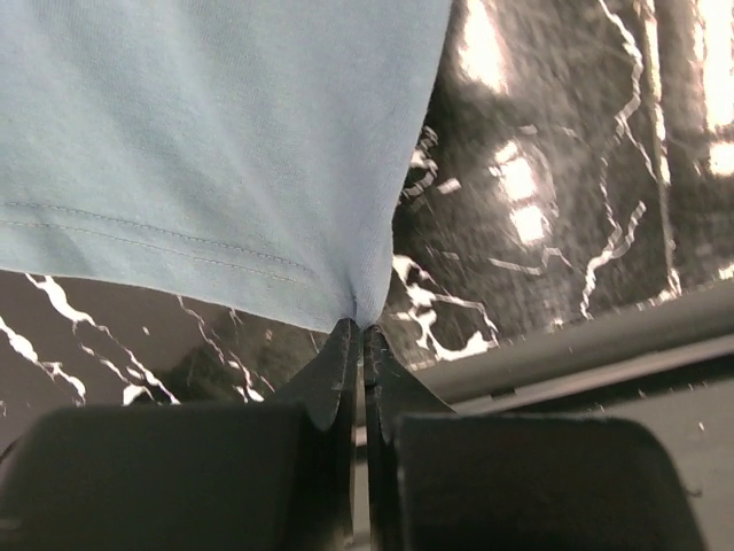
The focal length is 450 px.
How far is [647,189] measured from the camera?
0.438 ft

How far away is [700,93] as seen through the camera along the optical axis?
120mm

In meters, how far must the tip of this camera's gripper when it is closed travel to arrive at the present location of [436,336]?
0.031

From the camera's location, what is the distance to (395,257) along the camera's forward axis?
0.151 metres

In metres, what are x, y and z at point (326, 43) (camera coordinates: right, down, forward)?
(-0.011, -0.063, 0.118)

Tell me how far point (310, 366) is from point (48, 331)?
13.6 centimetres

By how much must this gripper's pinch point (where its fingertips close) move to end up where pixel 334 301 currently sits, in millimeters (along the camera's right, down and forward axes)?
(-10, -12, 7)

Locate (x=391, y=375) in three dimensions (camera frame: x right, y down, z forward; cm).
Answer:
(0.5, 2.1, 9.8)

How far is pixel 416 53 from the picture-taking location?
4.63 inches

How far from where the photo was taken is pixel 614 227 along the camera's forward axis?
14.0 cm

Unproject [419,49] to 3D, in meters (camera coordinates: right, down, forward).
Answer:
(0.013, -0.061, 0.117)

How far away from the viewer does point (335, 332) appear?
135 millimetres

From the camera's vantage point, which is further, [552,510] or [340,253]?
[340,253]

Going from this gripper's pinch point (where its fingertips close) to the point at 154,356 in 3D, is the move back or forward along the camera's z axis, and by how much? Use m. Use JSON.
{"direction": "forward", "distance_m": 0.030}

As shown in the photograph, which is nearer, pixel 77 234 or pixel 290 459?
pixel 290 459

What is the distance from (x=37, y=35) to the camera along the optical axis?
0.402 feet

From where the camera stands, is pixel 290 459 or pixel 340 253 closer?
pixel 290 459

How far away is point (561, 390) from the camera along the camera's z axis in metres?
0.175

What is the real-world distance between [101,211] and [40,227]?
24 millimetres

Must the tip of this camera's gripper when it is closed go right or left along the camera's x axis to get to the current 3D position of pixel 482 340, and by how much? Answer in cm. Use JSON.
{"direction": "right", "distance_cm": 4.4}

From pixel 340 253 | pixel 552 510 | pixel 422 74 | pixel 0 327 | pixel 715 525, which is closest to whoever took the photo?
pixel 552 510

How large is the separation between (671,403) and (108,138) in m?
0.220

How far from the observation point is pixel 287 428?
3.6 cm

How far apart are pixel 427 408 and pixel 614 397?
5.08 inches

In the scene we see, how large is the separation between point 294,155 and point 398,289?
2.25 inches

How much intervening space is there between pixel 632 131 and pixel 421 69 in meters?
0.063

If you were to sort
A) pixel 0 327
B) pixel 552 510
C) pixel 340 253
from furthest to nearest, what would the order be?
pixel 0 327 → pixel 340 253 → pixel 552 510
